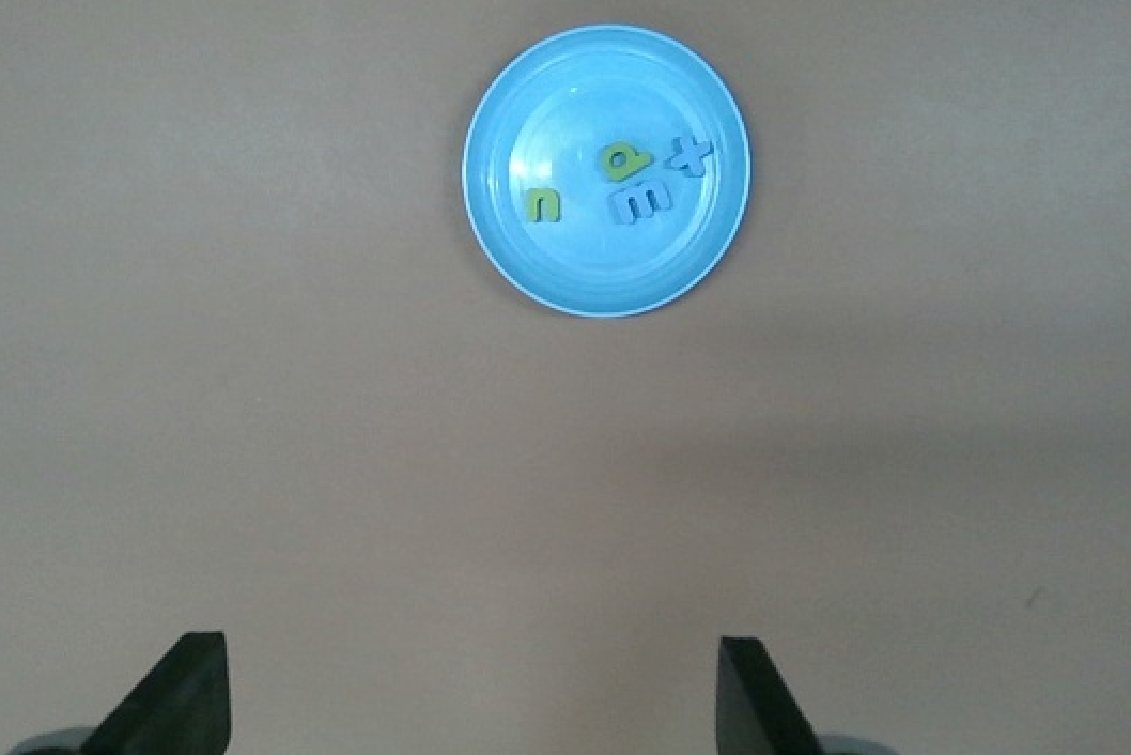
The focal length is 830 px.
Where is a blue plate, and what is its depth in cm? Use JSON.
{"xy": [606, 170], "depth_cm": 58.6}
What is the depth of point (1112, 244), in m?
0.58
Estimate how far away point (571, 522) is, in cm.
64.3
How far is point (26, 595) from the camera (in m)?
0.68
